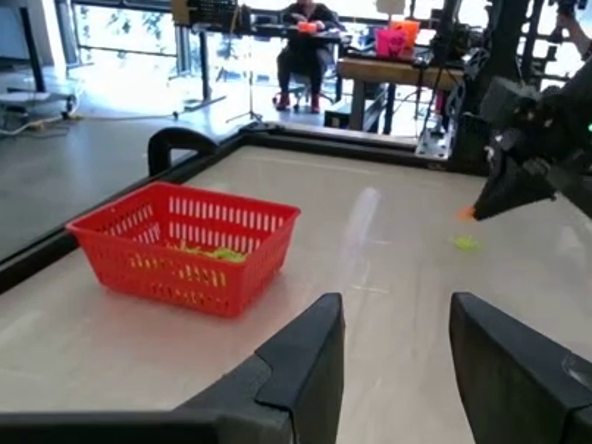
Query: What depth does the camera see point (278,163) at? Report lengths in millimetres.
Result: 697 mm.
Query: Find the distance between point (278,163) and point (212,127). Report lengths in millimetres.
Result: 2553 mm.
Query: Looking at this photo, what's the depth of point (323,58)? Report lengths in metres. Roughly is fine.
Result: 3.18 m.
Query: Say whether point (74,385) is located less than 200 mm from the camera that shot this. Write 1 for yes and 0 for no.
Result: 0
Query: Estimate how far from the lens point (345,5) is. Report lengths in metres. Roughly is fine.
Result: 3.38 m.
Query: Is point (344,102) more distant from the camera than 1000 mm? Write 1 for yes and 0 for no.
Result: 1
